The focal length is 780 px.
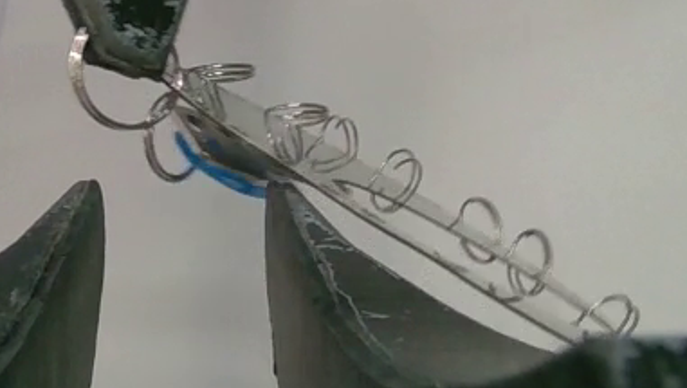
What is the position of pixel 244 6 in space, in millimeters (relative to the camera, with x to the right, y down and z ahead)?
(-81, -154, 624)

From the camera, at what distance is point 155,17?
0.14 metres

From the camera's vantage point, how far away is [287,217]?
12.4 cm

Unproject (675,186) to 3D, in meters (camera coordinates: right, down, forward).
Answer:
(0.162, -0.006, 0.426)

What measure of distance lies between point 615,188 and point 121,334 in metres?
0.36

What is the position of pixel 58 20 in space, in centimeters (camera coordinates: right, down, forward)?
(-30.0, -18.2, 77.0)

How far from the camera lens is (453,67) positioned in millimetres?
509

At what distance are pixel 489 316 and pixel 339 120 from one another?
160 millimetres

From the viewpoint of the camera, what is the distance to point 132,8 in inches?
5.33

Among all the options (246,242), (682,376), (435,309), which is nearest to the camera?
(682,376)

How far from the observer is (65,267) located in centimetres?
9.8

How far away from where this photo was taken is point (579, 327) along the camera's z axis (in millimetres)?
430

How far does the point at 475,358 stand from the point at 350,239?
1.445 ft

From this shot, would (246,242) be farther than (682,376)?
Yes

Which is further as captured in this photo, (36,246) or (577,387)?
(36,246)

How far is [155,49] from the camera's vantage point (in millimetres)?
138

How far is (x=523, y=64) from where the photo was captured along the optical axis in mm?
485

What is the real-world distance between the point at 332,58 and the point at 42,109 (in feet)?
1.12

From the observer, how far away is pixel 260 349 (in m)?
0.53

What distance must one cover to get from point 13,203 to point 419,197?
1.435 feet

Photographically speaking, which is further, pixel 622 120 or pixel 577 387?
pixel 622 120

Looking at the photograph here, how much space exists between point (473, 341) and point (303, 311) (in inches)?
0.98

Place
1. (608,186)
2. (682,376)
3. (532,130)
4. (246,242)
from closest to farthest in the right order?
(682,376), (608,186), (532,130), (246,242)
